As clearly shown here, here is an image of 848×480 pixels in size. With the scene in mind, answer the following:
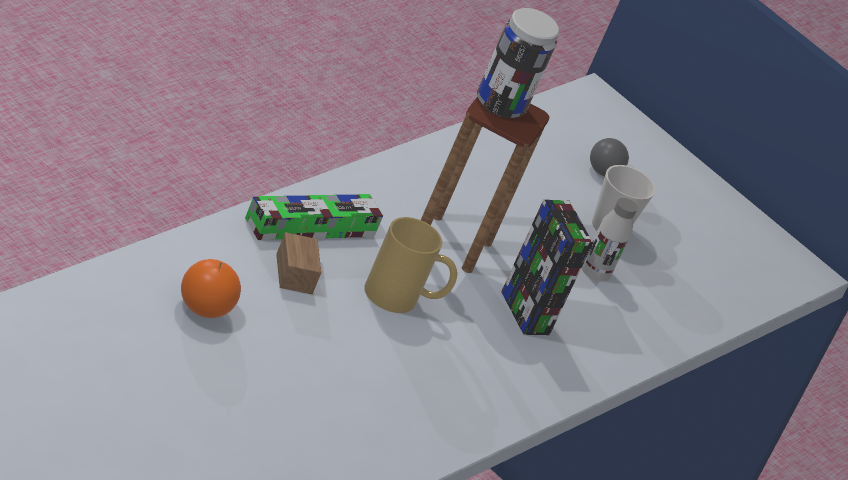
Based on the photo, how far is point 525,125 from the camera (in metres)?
4.75

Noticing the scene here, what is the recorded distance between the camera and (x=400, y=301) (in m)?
4.71

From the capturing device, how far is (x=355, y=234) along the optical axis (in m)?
4.82

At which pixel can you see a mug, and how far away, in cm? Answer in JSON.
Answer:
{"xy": [407, 266], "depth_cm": 467.2}

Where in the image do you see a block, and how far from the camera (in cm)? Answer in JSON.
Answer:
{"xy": [298, 263], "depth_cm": 466.3}

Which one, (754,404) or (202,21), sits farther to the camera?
(202,21)

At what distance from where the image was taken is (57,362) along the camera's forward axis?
4404 millimetres

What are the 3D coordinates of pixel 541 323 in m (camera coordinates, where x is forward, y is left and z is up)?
(4.775, -0.159, -0.113)

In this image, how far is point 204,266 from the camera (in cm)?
454.2

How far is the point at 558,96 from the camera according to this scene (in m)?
5.27

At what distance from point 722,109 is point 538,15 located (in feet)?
1.96

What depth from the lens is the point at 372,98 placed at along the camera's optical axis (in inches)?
253.46

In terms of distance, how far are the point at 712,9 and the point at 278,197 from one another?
79.8cm

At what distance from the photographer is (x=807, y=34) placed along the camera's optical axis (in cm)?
715.2

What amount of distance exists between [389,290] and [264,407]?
0.31 meters

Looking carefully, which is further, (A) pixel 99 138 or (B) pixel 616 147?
(A) pixel 99 138

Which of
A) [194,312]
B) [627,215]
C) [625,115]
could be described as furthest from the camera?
[625,115]

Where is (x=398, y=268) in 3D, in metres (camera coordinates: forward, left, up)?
(4.677, 0.034, -0.038)

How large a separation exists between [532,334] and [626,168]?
365mm
